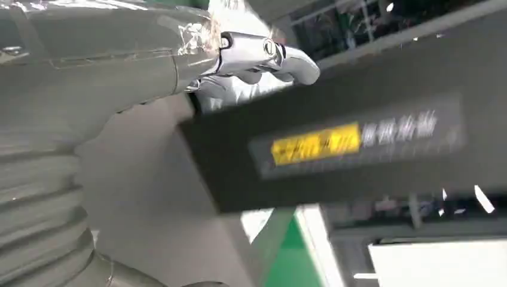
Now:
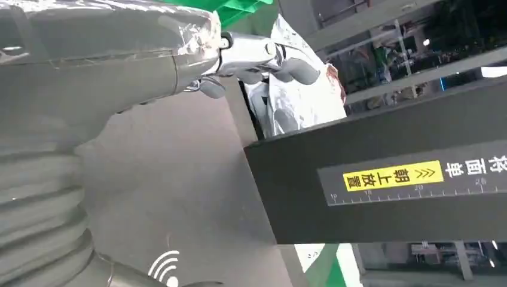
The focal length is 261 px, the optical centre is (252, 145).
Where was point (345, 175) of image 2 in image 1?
[274, 146]
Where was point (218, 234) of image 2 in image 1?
[147, 213]
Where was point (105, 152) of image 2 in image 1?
out of view
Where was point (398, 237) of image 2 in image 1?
[325, 201]
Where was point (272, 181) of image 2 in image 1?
[208, 155]
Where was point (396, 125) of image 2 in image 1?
[316, 94]
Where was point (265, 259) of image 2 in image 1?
[206, 232]
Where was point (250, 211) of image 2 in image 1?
[186, 187]
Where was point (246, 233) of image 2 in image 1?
[181, 209]
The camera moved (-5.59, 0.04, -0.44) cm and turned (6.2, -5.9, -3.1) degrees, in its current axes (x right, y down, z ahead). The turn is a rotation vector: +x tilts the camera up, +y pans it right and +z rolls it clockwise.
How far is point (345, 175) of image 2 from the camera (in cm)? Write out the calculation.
Match in image 1: (274, 146)
Lens distortion: small
Corrected for the turn = (274, 146) rotated by (-6.2, 5.9, 3.1) degrees = (301, 177)
Parallax in x = 301 - 345 = -44 px
Pixels from centre = 301 - 252 = 49 px
Depth = (focal length * move right - pixels from centre * move ahead) / parallax = (261 * (-5.59) - 49 * (-0.44)) / (-44) = (-1458.99 - (-21.56)) / (-44) = -1437.43 / (-44) = 32.7 cm
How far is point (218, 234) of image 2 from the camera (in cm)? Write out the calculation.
Match in image 1: (147, 213)
Lens distortion: small
Corrected for the turn = (147, 213) rotated by (-6.2, 5.9, 3.1) degrees = (170, 236)
Parallax in x = 170 - 218 = -48 px
Pixels from centre = 170 - 252 = -82 px
Depth = (focal length * move right - pixels from centre * move ahead) / parallax = (261 * (-5.59) - (-82) * (-0.44)) / (-48) = (-1458.99 - 36.08) / (-48) = -1495.07 / (-48) = 31.1 cm
